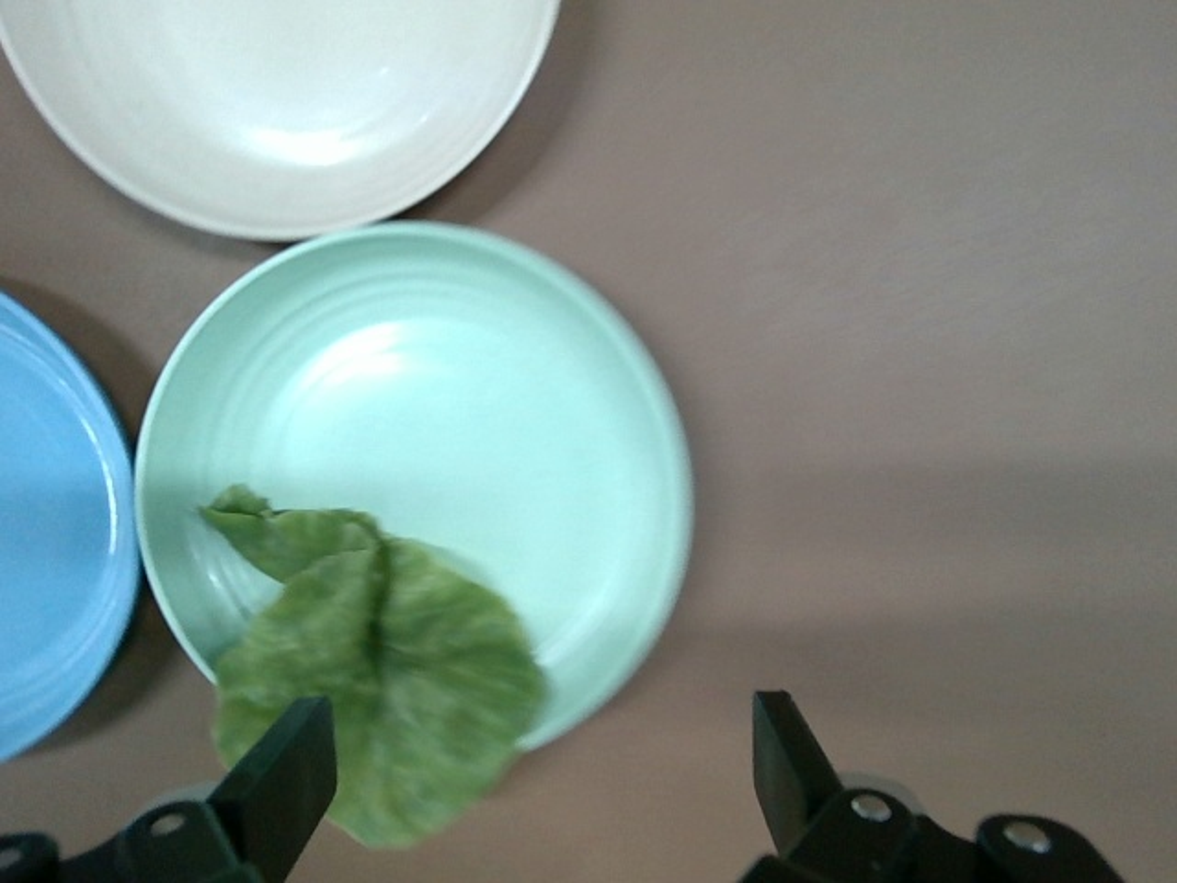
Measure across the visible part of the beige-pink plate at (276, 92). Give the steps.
Actual size: about 15.7 cm
Opposite edges: (46, 121), (504, 121)
Size in pixels = 504 - 46 = 458 px
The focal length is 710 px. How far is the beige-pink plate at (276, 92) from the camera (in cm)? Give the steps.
Depth = focal length * actual size / size in pixels = 710 * 15.7 / 458 = 24.3 cm
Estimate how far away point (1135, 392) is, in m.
0.28
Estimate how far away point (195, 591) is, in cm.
26.7
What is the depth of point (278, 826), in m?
0.12
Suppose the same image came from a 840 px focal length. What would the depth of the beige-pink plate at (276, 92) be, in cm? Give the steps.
Depth = focal length * actual size / size in pixels = 840 * 15.7 / 458 = 28.8 cm
